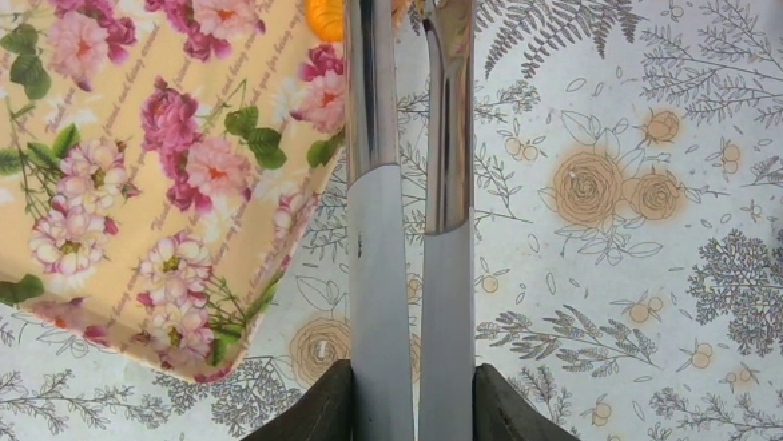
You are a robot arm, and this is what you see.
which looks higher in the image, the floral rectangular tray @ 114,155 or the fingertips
In the image, the floral rectangular tray @ 114,155 appears higher than the fingertips.
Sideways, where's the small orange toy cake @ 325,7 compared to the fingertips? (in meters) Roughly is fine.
0.05 m to the left.
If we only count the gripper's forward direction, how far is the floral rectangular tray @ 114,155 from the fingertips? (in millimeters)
166 mm forward.
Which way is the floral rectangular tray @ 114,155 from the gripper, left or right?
Left, as far as I can tell.
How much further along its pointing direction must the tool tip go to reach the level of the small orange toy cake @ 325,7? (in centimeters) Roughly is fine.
22 cm or so.
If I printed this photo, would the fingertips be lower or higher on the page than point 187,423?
In the photo, the fingertips appear higher than point 187,423.
